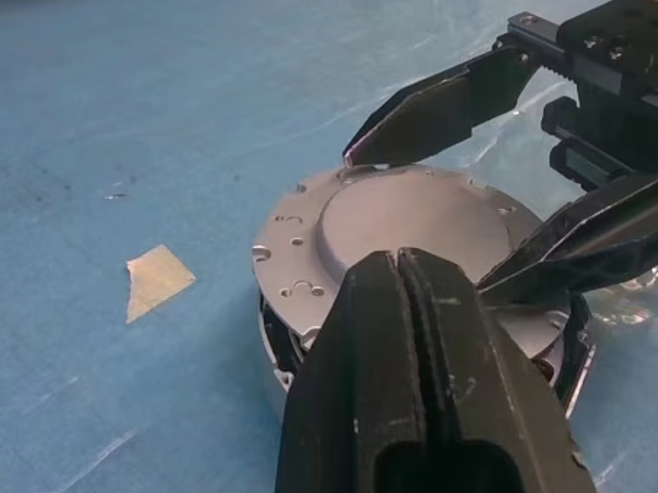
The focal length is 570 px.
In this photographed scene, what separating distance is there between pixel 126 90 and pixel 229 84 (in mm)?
57

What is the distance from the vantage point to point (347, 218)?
0.165 meters

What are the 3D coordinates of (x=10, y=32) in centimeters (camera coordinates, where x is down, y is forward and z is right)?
(-13.7, 35.3, -20.3)

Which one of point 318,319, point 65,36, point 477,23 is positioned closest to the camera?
point 318,319

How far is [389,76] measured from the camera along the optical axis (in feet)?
1.161

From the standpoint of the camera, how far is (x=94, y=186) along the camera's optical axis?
0.806ft

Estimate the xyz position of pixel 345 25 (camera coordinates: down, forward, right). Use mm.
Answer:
(-162, 408, 12)

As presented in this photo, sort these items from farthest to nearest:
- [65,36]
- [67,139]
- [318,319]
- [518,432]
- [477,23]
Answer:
[477,23] > [65,36] > [67,139] > [318,319] > [518,432]

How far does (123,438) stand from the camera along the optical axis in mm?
163

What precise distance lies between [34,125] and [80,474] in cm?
19.1

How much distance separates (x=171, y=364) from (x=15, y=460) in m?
0.049

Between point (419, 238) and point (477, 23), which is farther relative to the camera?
point (477, 23)

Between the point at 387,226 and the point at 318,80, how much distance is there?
0.670 ft

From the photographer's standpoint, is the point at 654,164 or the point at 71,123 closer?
the point at 654,164

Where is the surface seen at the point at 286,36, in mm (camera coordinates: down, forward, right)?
(-144, 383, -30)

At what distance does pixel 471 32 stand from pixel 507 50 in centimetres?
25.8

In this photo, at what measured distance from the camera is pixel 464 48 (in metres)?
0.398

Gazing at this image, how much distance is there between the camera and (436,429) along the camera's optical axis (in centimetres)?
6.4

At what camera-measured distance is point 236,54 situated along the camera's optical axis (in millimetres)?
357

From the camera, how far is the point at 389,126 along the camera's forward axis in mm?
183

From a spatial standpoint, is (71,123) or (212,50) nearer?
(71,123)

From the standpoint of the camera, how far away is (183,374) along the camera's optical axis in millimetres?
180

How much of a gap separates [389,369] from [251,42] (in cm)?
34.7
